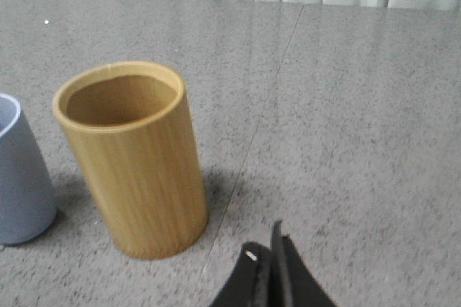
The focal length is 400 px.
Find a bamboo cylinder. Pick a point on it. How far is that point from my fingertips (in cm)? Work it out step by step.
Where the fingertips would meet: at (271, 272), depth ≈ 11.7 cm
Bamboo cylinder: at (121, 112), depth ≈ 30.9 cm
Ahead = object depth - fingertip depth = 30.9 - 11.7 = 19.2 cm
Right of the fingertips ≈ -10.9 cm
Down from the fingertips ≈ -6.9 cm
Total distance = sqrt(ahead^2 + right^2 + down^2) = sqrt(19.2^2 + (-10.9)^2 + (-6.9)^2) = 23.1 cm
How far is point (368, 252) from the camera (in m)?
0.316
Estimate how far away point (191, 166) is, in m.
0.287
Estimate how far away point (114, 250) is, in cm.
32.4
